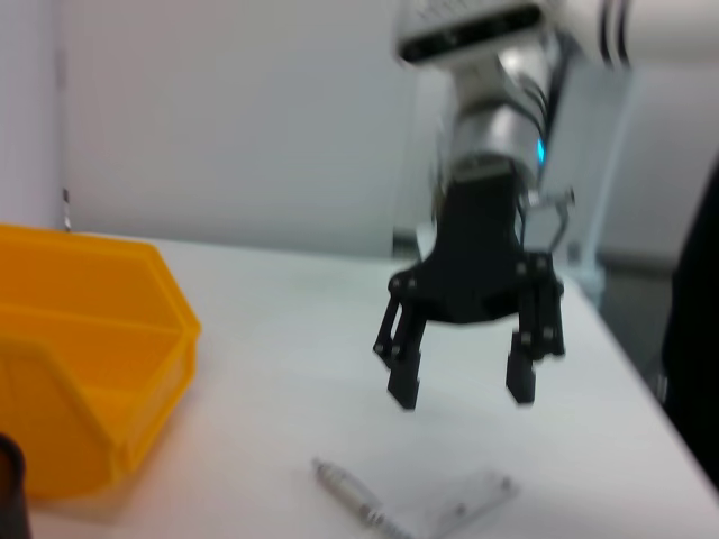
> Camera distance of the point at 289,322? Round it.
25 inches
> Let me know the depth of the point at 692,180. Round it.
108 inches
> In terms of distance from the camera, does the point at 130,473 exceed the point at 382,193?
No
